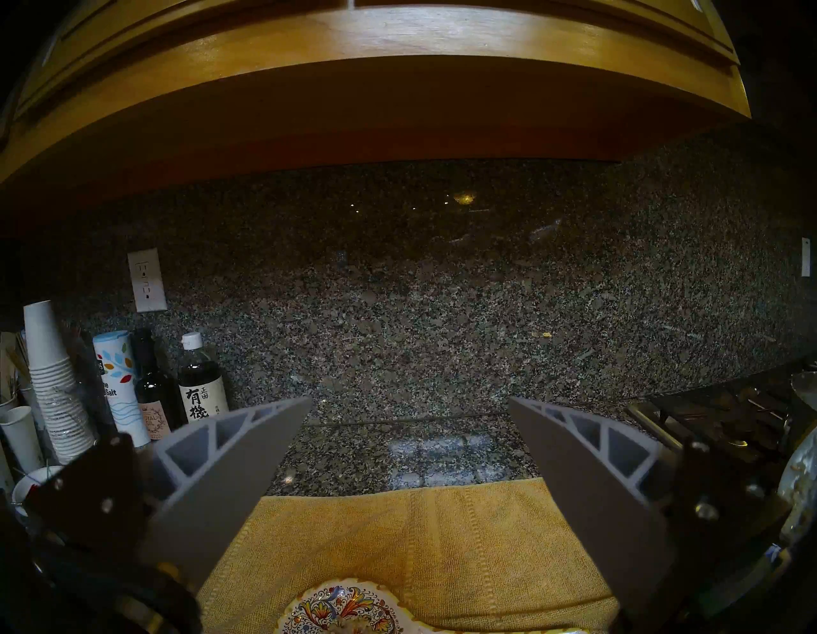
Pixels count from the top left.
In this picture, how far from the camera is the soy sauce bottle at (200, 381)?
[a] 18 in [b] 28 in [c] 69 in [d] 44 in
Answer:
a
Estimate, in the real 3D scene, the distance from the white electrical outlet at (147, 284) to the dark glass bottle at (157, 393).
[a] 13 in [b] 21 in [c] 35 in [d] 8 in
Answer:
d
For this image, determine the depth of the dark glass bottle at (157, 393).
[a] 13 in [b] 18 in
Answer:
b
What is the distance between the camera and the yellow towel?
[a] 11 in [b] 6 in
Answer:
a
